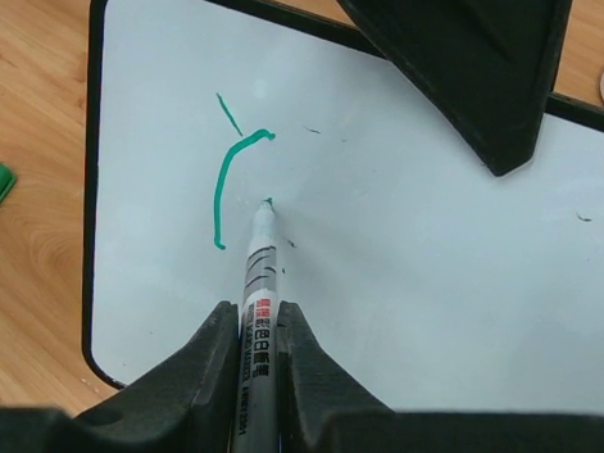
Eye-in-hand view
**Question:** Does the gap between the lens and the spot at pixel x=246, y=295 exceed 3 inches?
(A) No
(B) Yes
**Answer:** B

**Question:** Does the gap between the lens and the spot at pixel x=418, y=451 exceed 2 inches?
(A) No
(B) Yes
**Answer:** A

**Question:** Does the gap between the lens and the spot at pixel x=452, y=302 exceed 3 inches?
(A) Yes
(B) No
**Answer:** A

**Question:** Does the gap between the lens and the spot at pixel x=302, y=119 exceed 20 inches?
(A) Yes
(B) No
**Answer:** B

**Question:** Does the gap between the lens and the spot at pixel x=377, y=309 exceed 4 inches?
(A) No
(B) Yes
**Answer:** B

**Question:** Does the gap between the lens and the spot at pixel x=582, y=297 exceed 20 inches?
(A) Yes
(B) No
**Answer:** B

